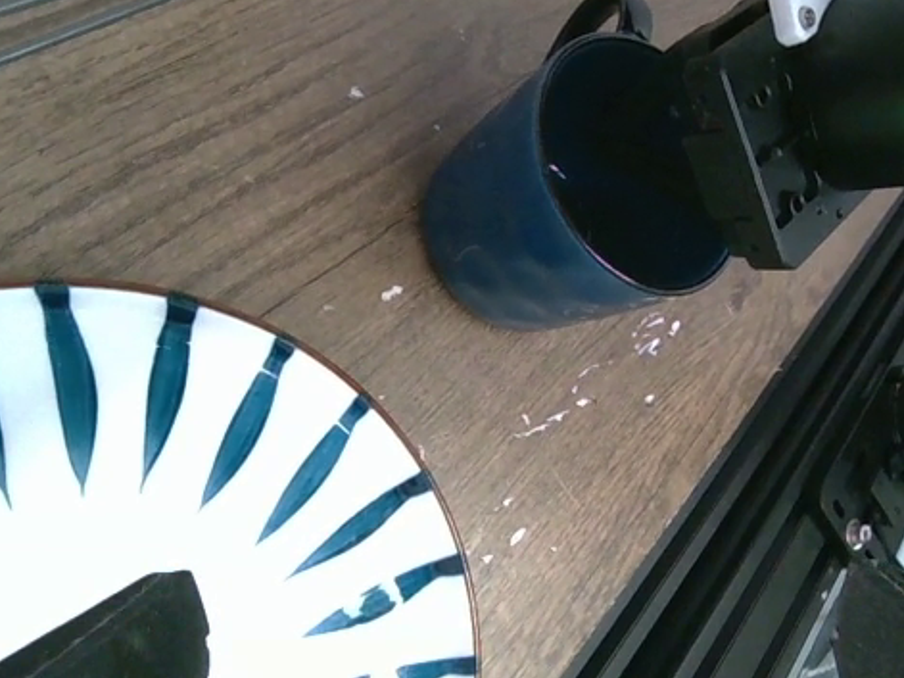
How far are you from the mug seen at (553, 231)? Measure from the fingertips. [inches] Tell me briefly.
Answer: Estimated at 5.8 inches.
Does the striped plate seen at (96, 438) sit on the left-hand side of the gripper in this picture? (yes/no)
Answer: yes
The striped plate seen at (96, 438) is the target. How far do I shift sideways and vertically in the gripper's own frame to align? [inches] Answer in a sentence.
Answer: The gripper should go 4.0 inches to the left and 1.0 inches down.
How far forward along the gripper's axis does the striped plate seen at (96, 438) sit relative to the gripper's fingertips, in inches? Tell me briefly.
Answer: 3.2 inches along the approach axis.
